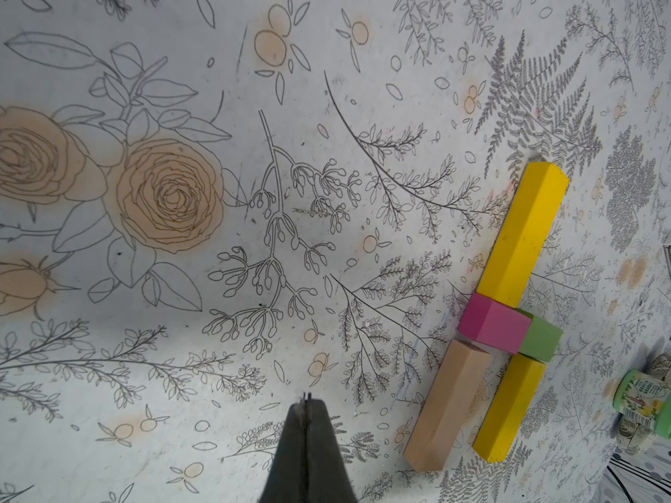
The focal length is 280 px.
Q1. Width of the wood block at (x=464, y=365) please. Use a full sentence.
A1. To grasp the wood block at (x=464, y=365), the gripper must open about 32 millimeters.

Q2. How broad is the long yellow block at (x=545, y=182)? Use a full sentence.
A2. The physical width of the long yellow block at (x=545, y=182) comes out to 31 millimeters.

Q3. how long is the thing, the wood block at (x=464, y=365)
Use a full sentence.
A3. Based on the photo, the length of the wood block at (x=464, y=365) is estimated at 97 millimeters.

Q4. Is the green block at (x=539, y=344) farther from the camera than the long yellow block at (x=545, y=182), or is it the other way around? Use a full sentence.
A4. Of the green block at (x=539, y=344) and the long yellow block at (x=545, y=182), the more remote from the camera is the green block.

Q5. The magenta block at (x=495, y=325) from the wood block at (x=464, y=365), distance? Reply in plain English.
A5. Straight-line distance, the magenta block at (x=495, y=325) to the wood block at (x=464, y=365): 34 millimeters.

